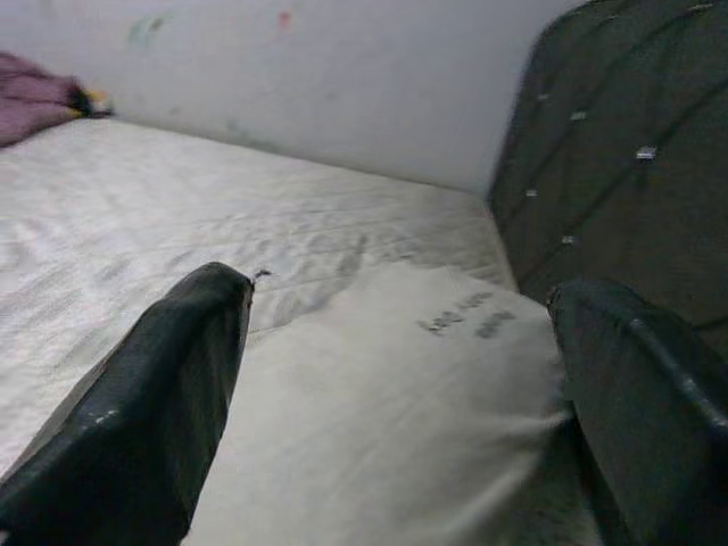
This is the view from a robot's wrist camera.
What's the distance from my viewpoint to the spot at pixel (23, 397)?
53.4 centimeters.
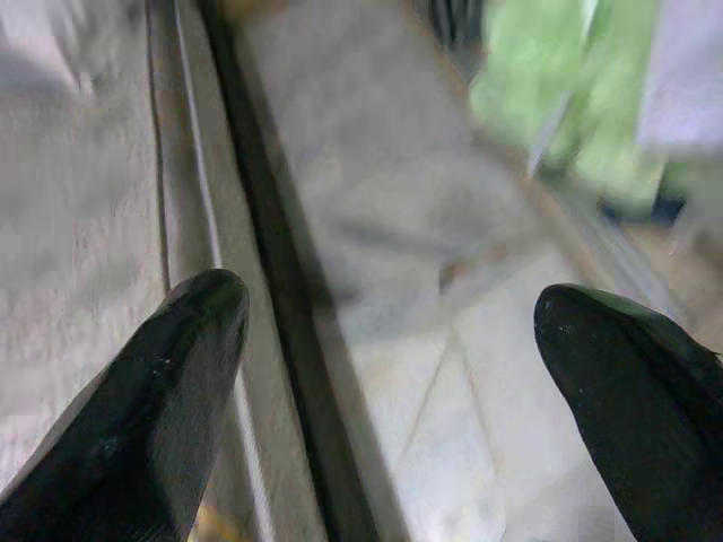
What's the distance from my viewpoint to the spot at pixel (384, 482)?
72.2 centimeters.
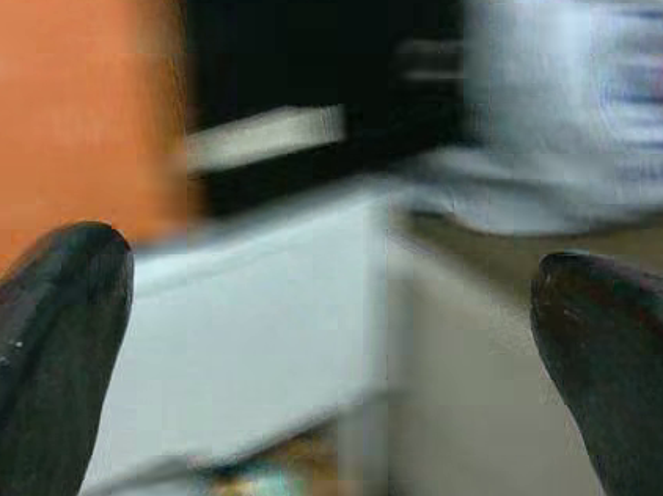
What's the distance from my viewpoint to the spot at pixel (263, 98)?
33.9 centimeters.
